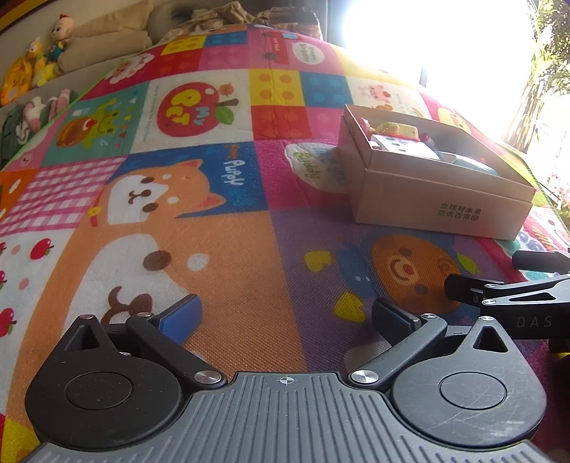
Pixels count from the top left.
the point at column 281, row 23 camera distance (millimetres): 593
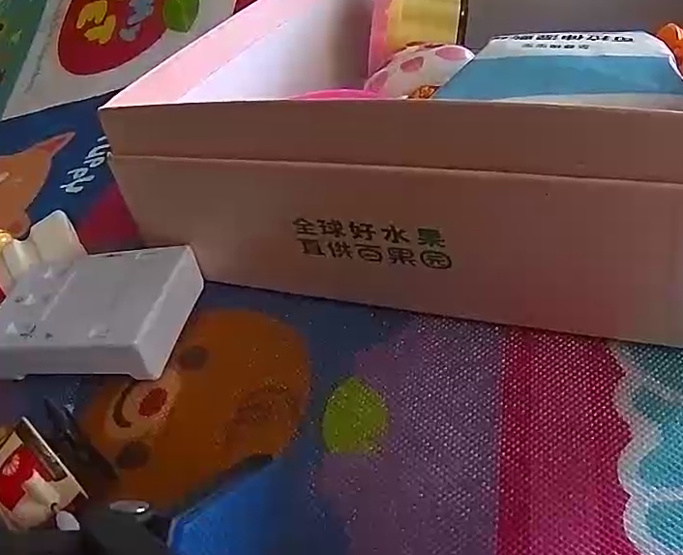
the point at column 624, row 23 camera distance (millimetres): 317
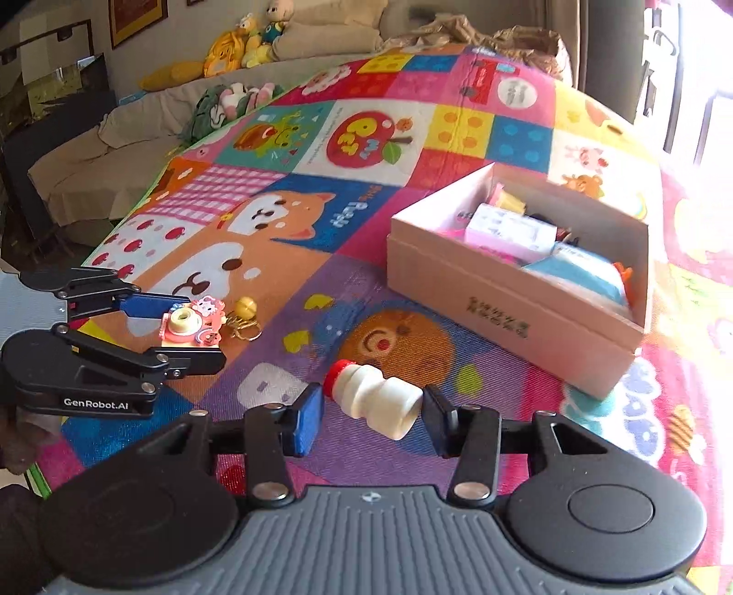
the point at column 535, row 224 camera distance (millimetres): 285
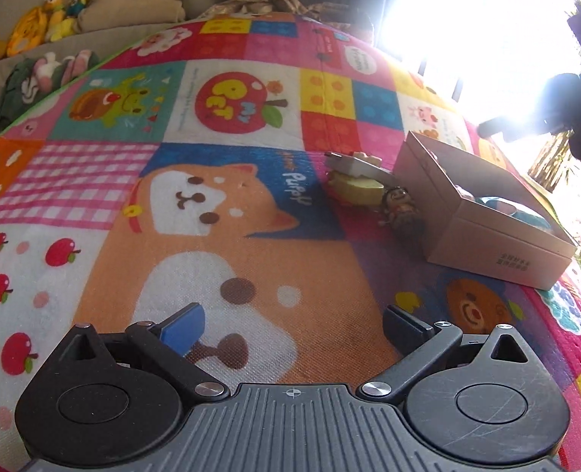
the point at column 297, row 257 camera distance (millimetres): 220
